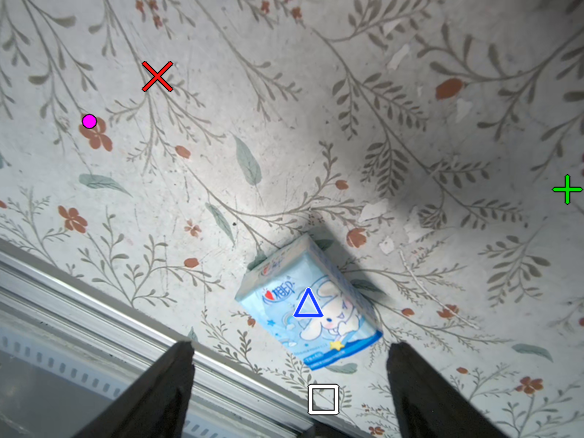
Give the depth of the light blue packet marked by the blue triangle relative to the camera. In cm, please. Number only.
13.2
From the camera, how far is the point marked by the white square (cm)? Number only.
22.2
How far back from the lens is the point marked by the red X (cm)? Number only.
11.8
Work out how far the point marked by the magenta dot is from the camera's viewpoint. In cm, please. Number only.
13.1
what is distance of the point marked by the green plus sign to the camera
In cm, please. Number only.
12.0
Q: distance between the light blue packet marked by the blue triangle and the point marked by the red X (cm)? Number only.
12.9
